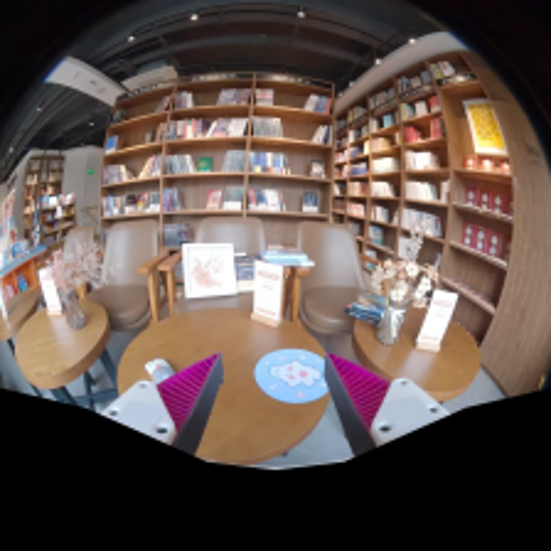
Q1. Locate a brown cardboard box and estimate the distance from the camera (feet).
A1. No brown cardboard box in view, so I can't say.

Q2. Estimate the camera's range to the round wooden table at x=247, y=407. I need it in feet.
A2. 1.3 ft

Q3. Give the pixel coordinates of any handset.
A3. The camera can't see the handset from here.

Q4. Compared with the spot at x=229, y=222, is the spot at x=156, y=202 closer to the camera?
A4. No

